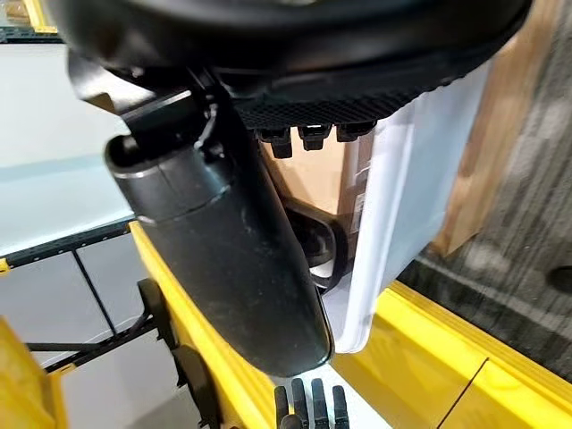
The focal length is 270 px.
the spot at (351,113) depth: 70 mm
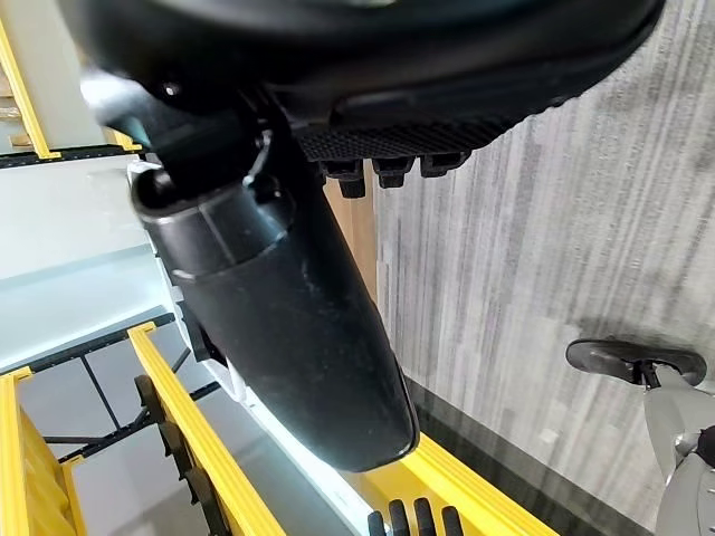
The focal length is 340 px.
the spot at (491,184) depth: 711 mm
